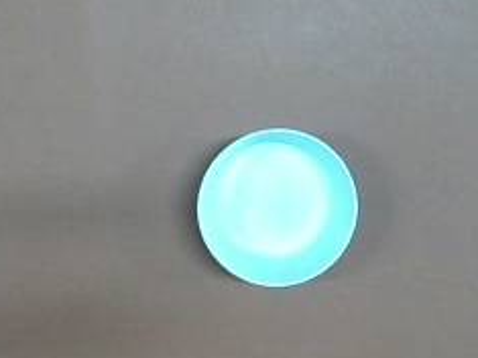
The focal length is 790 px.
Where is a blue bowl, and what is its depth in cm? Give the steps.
Pixel: (277, 194)
Endpoints: (198, 207), (356, 207)
Span in pixels = 356 − 198 = 158 px
Physical span ≈ 12.2 cm
Depth = focal length × physical span / span in pixels = 790 × 12.2 / 158 = 61.0 cm
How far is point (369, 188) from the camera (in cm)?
63.4
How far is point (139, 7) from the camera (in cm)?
61.7
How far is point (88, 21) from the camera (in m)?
0.620
